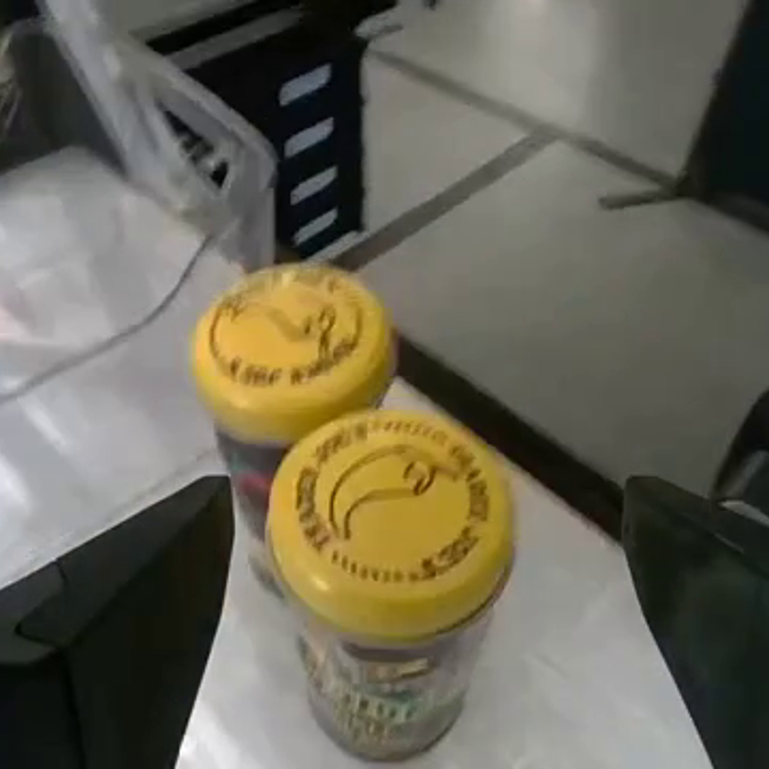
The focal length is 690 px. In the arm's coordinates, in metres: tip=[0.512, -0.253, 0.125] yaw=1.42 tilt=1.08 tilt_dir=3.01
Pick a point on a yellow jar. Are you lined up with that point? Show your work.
Yellow jar: pixel (389, 513)
Where the gripper would land if lowered vertically: (433, 568)
Gap right in the picture: about -0.008 m
Gap up in the picture: about 0.011 m
Picture right, in the arm's axes = (cos(yaw), sin(yaw)) = (cos(1.42), sin(1.42)) = (0.150, 0.989)
Picture up, in the arm's axes = (-sin(yaw), cos(yaw)) = (-0.989, 0.150)
Move = gap right * picture right + gap up * picture up = -0.008 * (0.150, 0.989) + 0.011 * (-0.989, 0.150) = (-0.012, -0.006) m
Target = tip + move = (0.512, -0.253) + (-0.012, -0.006) = (0.500, -0.259) m
Distance to move = sqrt((-0.012)^2 + (-0.006)^2) = 0.013 m
Lined up (within 0.02 m)? 0.013 < 0.02, so yes
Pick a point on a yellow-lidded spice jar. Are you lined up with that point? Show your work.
Yellow-lidded spice jar: pixel (293, 340)
Where the gripper would land if lowered vertically: (433, 568)
Gap right in the picture: about -0.030 m
Gap up in the picture: about 0.067 m
Picture right, in the arm's axes = (cos(yaw), sin(yaw)) = (cos(1.42), sin(1.42)) = (0.150, 0.989)
Picture up, in the arm's axes = (-sin(yaw), cos(yaw)) = (-0.989, 0.150)
Move = gap right * picture right + gap up * picture up = -0.030 * (0.150, 0.989) + 0.067 * (-0.989, 0.150) = (-0.071, -0.020) m
Target = tip + move = (0.512, -0.253) + (-0.071, -0.020) = (0.441, -0.273) m
Distance to move = sqrt((-0.071)^2 + (-0.020)^2) = 0.074 m
Lined up (within 0.02 m)? 0.074 >= 0.02, so no
